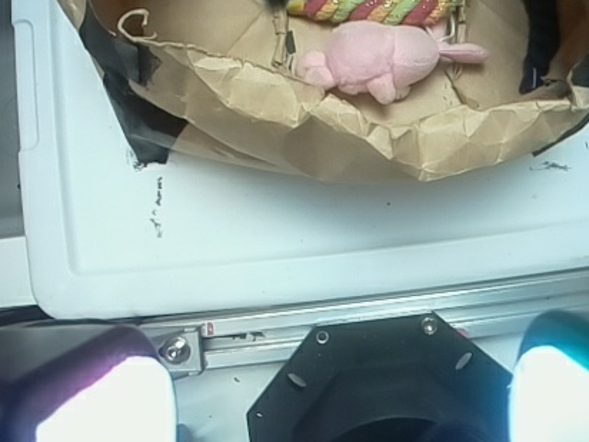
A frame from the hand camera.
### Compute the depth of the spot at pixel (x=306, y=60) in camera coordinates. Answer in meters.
About 0.264 meters.

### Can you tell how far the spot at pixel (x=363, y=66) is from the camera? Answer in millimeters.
About 253 millimeters.

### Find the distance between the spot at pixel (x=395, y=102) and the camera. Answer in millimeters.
About 265 millimeters.

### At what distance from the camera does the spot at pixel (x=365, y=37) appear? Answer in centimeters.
About 25.3 centimeters.

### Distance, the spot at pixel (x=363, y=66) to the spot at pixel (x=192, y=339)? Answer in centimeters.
About 18.3 centimeters.

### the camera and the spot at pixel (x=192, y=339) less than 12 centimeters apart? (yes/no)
No.

